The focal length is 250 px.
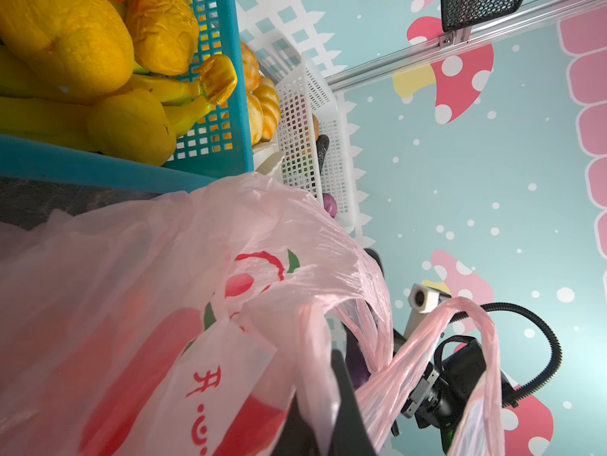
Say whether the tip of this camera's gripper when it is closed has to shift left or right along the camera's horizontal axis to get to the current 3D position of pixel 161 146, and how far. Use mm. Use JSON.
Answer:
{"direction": "left", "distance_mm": 121}

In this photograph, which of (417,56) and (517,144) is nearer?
(517,144)

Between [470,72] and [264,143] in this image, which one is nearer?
[264,143]

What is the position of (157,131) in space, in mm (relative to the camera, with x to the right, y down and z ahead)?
(-114, -71, 209)

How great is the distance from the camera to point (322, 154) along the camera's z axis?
68.1 centimetres

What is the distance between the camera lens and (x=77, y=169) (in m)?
0.140

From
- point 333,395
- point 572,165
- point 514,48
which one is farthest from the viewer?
point 514,48

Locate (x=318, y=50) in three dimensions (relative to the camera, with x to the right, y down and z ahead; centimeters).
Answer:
(3.7, -39.2, 58.9)

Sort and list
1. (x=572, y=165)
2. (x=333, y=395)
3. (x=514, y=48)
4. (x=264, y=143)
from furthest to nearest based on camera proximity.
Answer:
(x=514, y=48)
(x=572, y=165)
(x=264, y=143)
(x=333, y=395)

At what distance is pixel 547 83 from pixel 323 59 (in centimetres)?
51.5

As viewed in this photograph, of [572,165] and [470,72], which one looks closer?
[572,165]

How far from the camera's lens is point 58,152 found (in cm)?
13.3

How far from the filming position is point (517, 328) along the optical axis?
556 millimetres

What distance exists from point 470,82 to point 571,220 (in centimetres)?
37.0

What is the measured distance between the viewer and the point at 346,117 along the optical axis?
71.3 cm

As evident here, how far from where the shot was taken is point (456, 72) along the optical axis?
59.4 cm

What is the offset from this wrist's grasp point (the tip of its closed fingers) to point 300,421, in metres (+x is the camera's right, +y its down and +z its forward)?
(-0.008, -0.002, -0.029)

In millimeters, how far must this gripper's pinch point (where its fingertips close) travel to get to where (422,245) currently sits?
619

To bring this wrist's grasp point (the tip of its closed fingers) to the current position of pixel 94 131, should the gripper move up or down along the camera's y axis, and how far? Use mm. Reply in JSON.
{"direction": "up", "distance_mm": 113}

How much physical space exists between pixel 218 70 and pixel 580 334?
0.807m

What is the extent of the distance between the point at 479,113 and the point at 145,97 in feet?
2.233

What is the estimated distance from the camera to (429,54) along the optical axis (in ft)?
1.969

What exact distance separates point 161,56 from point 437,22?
23.73 inches

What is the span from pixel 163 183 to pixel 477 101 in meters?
0.701

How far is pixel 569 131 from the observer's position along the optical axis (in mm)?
505

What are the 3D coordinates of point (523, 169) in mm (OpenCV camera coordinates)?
(506, -125, 541)

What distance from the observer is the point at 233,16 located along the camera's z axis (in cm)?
28.3
